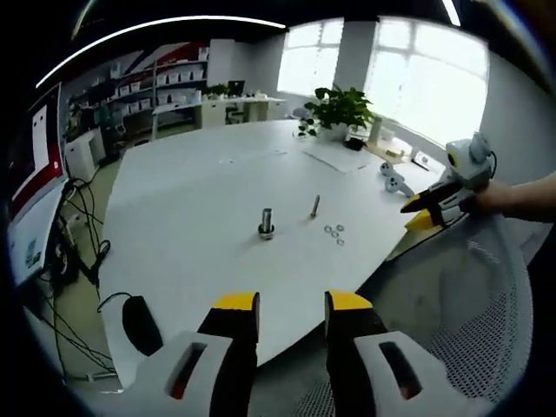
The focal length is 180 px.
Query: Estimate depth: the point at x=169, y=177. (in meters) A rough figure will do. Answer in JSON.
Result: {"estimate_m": 0.5}
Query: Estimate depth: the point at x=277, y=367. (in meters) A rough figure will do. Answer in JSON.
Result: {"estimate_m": 0.2}
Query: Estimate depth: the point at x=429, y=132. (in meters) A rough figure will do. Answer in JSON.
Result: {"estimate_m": 1.8}
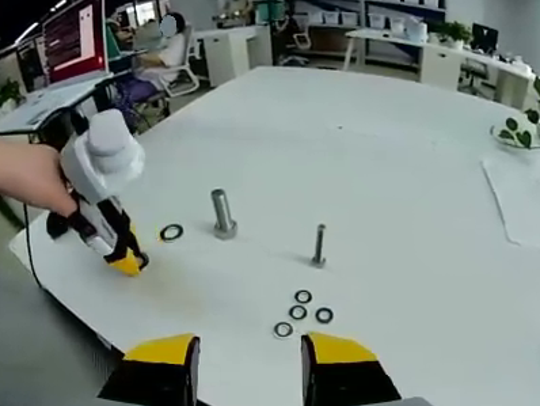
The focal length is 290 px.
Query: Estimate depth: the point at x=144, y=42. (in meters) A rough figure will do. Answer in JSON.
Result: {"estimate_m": 2.8}
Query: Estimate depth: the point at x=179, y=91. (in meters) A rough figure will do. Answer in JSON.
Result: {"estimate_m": 2.3}
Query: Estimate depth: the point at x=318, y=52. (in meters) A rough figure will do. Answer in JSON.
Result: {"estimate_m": 4.8}
